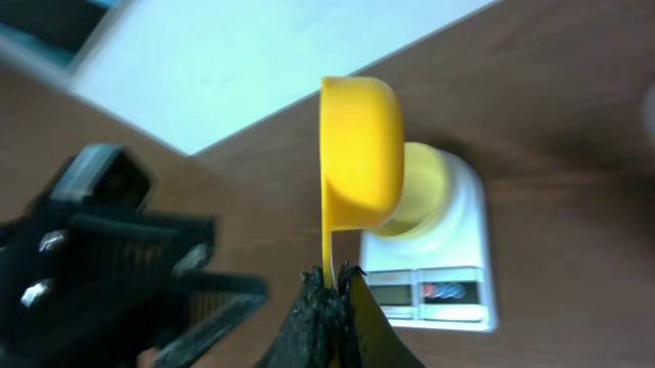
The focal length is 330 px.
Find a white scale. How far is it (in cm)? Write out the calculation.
Pixel: (428, 279)
Edges: (362, 253), (487, 239)
Span in the image = √((487 - 362)² + (253 - 239)²) = 126 px
Physical span ≈ 15.2 cm
Depth = focal length × physical span / span in the image = 330 × 15.2 / 126 = 39.8 cm
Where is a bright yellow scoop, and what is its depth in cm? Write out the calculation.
Pixel: (362, 137)
Edges: (321, 182), (402, 180)
Span in the image = √((402 - 321)² + (182 - 180)²) = 81 px
Physical span ≈ 2.6 cm
Depth = focal length × physical span / span in the image = 330 × 2.6 / 81 = 10.6 cm
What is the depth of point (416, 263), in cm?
38.6
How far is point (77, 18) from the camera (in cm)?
68.1
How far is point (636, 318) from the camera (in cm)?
26.9
